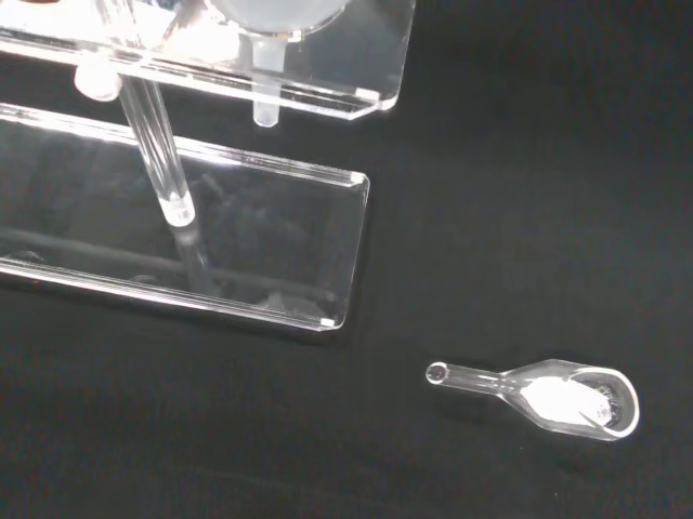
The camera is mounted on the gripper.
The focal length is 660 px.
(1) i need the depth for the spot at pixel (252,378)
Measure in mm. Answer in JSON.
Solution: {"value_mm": 337}
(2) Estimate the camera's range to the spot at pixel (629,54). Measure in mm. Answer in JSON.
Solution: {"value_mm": 445}
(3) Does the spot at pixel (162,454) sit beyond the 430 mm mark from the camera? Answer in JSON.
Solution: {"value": false}
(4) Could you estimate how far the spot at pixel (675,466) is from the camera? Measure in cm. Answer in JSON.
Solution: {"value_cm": 34.0}
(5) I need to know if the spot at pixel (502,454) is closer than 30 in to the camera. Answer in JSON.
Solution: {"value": true}
